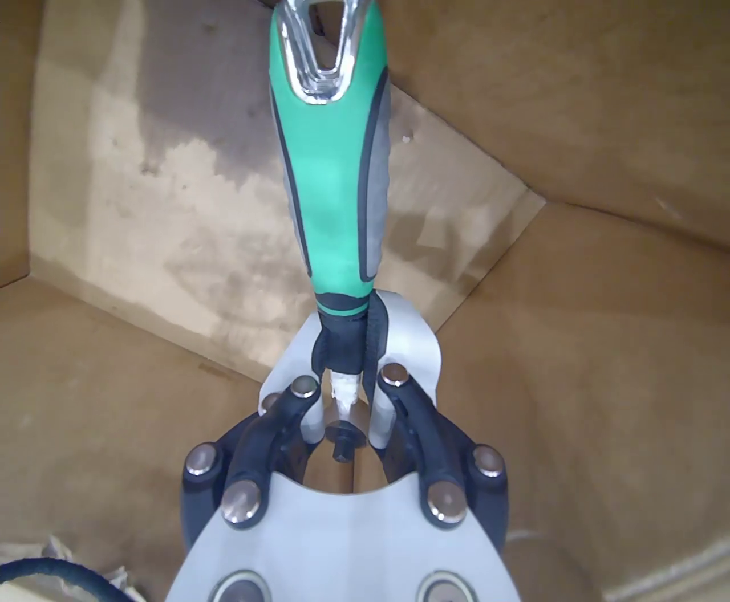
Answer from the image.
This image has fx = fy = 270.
Q: Distance of the spot at [177, 142] from the lens?
A: It's about 150 mm away.
Q: Tell me if the spot at [348, 204] is farther away than the spot at [505, 383]. Return a boolean.
A: False
Q: Depth estimate for the spot at [539, 303], please.
A: Estimated at 134 mm.
